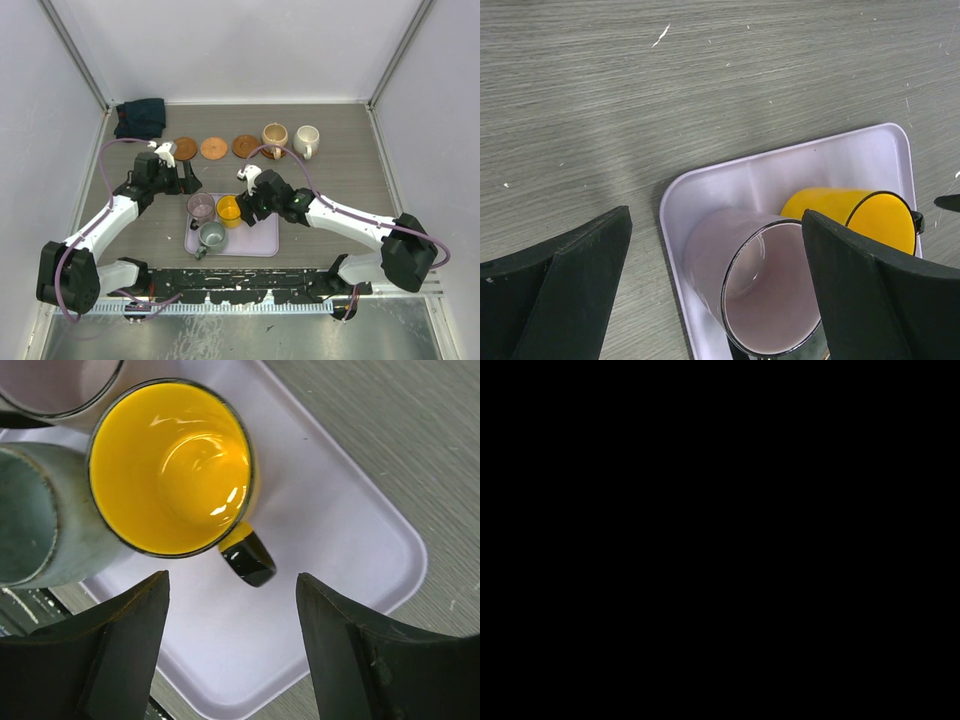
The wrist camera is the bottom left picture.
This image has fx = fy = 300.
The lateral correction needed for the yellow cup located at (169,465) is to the left.
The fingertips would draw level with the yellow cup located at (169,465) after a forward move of 3.7 inches.
